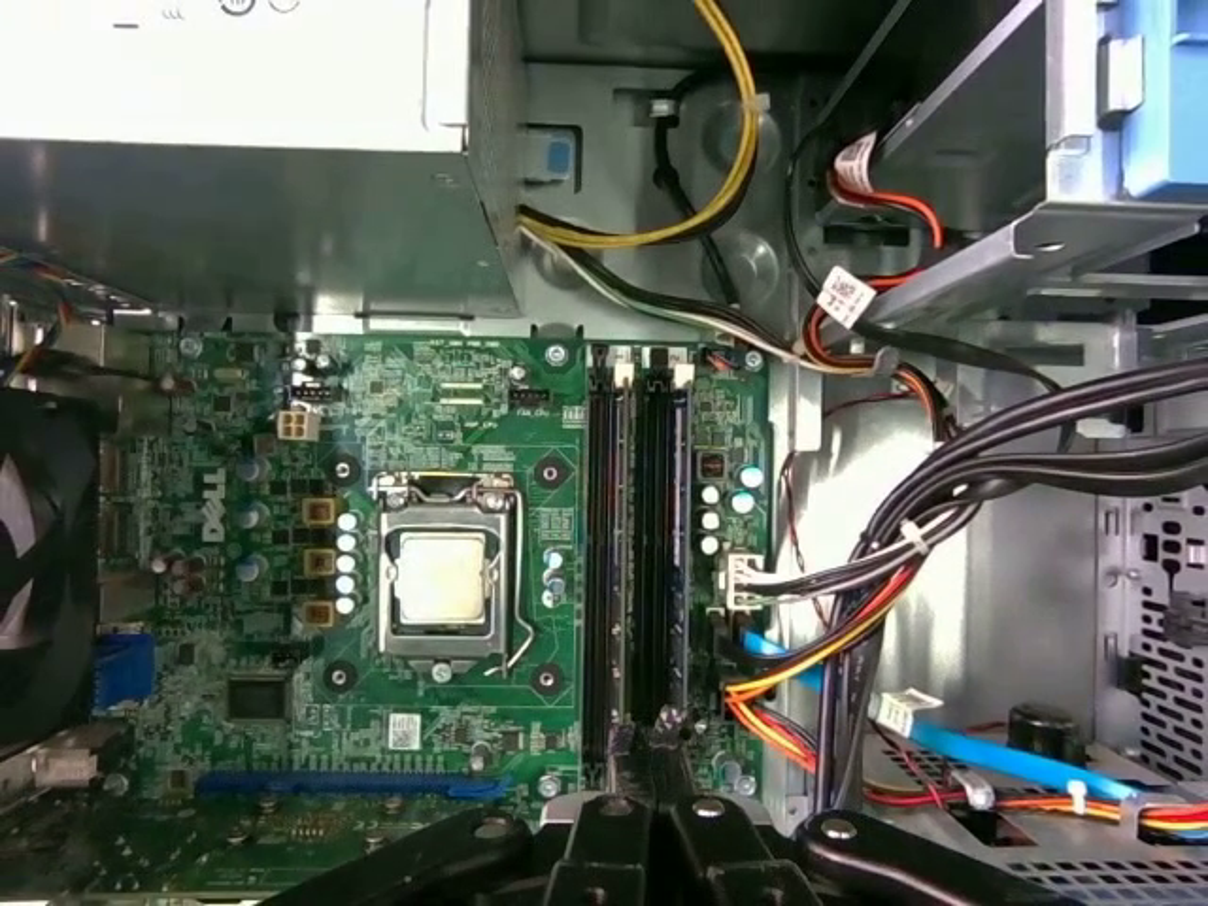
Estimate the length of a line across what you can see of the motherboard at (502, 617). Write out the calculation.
Actual span ~ 20.5 cm
Opposite edges: (134, 611), (706, 621)
Span in the image = sqrt((706 - 134)**2 + (621 - 611)**2) = 572 px
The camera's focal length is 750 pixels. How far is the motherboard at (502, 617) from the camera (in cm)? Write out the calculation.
Distance from the camera = focal length * actual span / span in the image = 750 * 20.5 / 572 = 26.9 cm
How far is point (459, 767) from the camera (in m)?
0.27
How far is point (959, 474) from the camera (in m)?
0.22
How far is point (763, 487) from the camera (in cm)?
27.5
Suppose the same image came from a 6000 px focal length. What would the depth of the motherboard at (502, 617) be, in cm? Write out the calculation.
Distance from the camera = focal length * actual span / span in the image = 6000 * 20.5 / 572 = 215.0 cm
